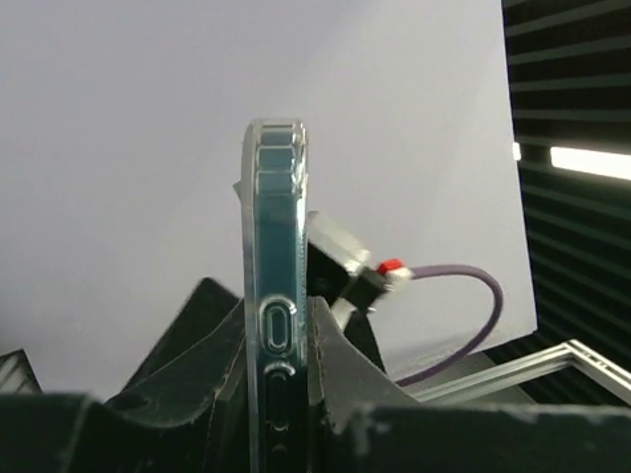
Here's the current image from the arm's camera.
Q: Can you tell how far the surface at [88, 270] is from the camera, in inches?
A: 31.8 inches
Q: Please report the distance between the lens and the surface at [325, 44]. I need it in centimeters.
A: 81.6 centimeters
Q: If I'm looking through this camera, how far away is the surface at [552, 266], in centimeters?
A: 326.8 centimeters
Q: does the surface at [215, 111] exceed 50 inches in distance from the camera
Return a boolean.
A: False
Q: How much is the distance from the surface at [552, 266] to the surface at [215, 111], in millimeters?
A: 2982 millimeters
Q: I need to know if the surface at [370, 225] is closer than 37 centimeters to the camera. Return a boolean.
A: False
